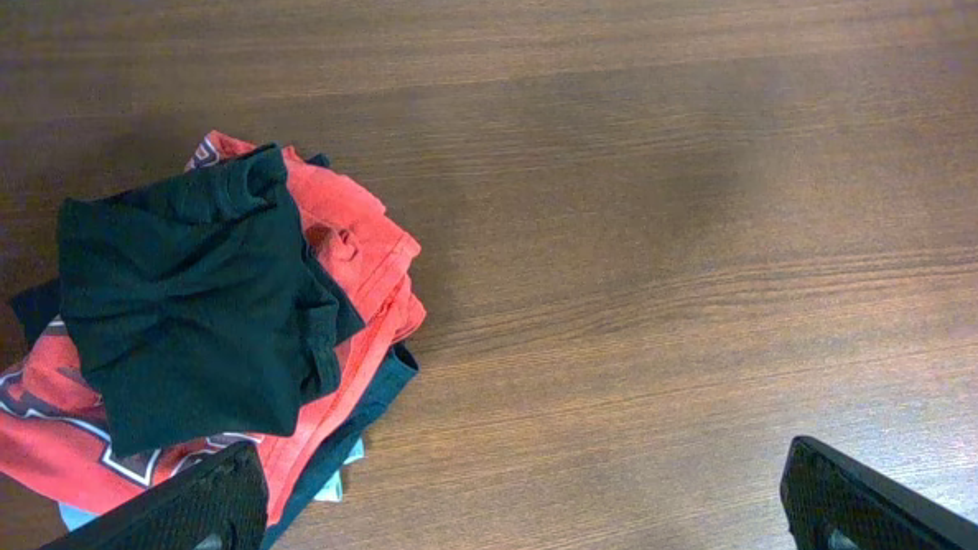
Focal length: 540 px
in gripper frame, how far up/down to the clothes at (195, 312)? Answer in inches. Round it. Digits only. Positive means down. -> 3
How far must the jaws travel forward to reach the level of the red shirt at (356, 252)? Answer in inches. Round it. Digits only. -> 11
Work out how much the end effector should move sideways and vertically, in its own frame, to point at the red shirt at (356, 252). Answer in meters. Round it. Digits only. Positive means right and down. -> [-0.12, 0.07]
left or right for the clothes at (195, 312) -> left
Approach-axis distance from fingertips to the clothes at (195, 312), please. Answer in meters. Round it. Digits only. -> 0.20
